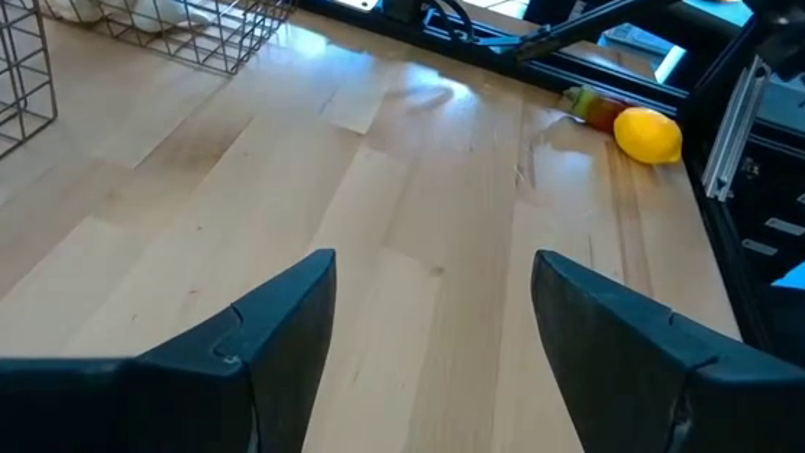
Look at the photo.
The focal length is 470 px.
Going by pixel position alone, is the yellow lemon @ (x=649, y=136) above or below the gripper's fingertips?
above

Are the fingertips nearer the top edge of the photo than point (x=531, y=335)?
yes

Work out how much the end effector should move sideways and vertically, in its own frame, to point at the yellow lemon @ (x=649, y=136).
247 mm right; 46 mm down

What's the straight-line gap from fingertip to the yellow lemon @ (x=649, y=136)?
438 mm

